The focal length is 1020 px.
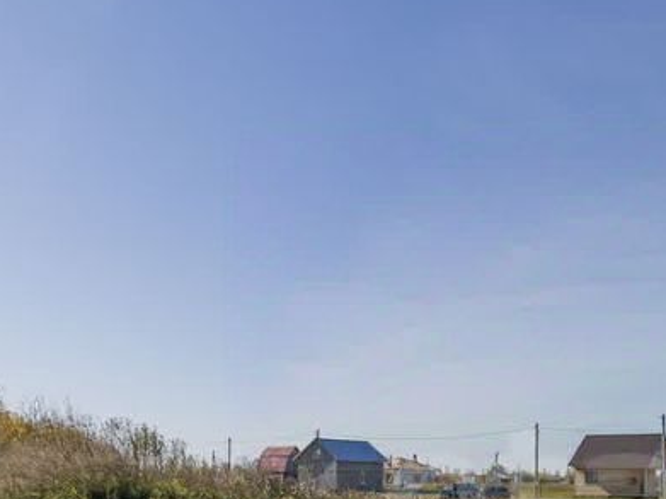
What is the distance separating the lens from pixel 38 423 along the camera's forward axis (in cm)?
1809

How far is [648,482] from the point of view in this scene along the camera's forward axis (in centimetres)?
5878

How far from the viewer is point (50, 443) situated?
15.7 metres

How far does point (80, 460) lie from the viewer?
14.4m

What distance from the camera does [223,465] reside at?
16038 millimetres

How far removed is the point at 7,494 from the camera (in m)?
13.0

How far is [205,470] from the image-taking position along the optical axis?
15455 millimetres

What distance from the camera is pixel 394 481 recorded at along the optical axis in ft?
233
